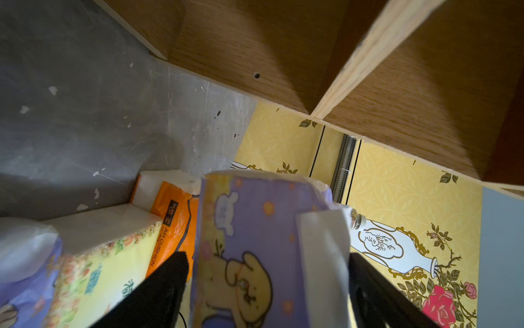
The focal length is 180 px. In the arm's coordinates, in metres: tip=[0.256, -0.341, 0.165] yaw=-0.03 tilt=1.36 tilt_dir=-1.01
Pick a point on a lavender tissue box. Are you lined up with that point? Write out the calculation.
Lavender tissue box: pixel (255, 255)
Going straight down, the gripper lands at: (4, 151)
Error right in the picture ≈ 0.007 m
Error up in the picture ≈ 0.019 m, ignoring height (the point only appears below the landing spot because of the viewpoint)
Picture right, in the arm's axes = (cos(yaw), sin(yaw)) = (cos(-0.03), sin(-0.03)) = (1.000, -0.030)
Picture up, in the arm's axes = (-sin(yaw), cos(yaw)) = (0.030, 1.000)
Move = error right · picture right + error up · picture up = 0.007 · (1.000, -0.030) + 0.019 · (0.030, 1.000) = (0.008, 0.019) m
New position = tip + move = (0.256, -0.341) + (0.008, 0.019) = (0.264, -0.322) m
Length of the move = √(0.008² + 0.019²) = 0.021 m
Lined up (within 0.02 m)? 0.021 ≥ 0.02, so no
